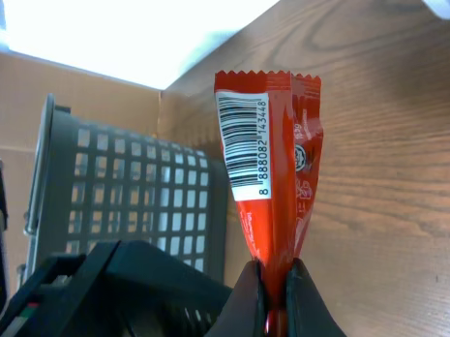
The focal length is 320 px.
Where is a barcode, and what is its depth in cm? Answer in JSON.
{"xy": [241, 107], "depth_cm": 9.1}
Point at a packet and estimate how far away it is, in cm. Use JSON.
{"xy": [267, 101], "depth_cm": 9.1}
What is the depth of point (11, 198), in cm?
69.0
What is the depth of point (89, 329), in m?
0.109
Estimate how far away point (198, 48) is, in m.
0.666
